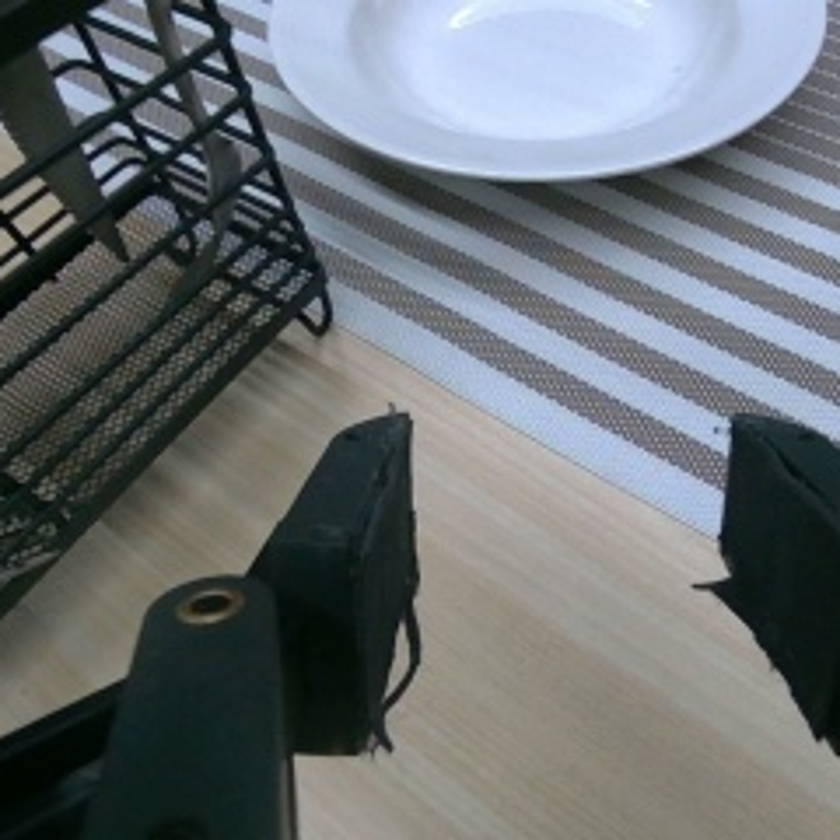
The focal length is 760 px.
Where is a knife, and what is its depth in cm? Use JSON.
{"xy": [22, 96], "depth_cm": 19.2}
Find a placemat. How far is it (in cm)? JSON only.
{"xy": [834, 278], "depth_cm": 25.5}
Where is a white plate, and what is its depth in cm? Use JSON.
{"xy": [491, 89], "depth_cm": 30.5}
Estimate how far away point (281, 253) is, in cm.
21.8
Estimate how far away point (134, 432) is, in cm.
20.4
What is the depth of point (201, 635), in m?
0.063
